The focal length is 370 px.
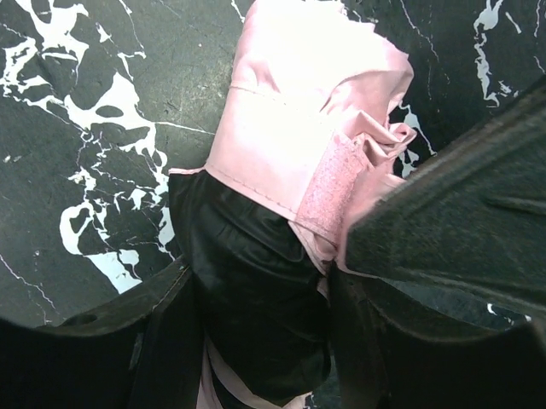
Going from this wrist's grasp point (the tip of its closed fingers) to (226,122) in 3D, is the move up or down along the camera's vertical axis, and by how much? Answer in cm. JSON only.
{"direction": "up", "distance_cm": 4.4}

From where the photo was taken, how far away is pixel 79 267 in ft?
0.498

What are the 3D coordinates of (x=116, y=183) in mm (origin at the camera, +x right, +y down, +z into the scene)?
(-63, -8, 149)

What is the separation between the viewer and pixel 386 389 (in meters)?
0.064

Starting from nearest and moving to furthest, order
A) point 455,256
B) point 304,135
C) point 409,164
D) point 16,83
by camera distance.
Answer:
point 455,256, point 304,135, point 16,83, point 409,164

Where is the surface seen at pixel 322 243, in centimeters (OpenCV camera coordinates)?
(1.4, 1.1, 10.6)

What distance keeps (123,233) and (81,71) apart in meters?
0.066

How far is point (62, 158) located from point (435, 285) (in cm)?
14.0

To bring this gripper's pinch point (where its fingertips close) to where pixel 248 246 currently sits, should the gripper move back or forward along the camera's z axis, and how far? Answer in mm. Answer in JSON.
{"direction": "back", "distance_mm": 43}

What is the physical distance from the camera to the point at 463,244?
81mm

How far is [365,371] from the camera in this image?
0.259 feet

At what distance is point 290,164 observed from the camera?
0.346 feet

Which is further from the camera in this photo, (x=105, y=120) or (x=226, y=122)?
(x=105, y=120)

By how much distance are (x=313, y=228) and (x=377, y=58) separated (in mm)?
56

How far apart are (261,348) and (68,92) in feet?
0.390

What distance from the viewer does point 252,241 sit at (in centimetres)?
10.6

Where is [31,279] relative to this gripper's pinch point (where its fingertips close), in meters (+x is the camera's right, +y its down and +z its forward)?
(-0.097, 0.012, 0.001)

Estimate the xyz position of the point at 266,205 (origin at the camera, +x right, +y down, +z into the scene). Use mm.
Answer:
(-2, 0, 105)

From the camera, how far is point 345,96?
0.356 ft

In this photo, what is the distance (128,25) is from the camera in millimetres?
141

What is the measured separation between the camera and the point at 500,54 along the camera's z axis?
0.164 meters

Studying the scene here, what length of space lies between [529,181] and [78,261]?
0.512 feet

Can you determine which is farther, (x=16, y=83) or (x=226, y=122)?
(x=16, y=83)

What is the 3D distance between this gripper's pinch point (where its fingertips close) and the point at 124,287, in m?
0.063

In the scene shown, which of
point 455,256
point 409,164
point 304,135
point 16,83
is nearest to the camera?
point 455,256

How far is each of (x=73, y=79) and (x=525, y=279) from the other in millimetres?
159

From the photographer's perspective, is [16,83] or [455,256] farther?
[16,83]
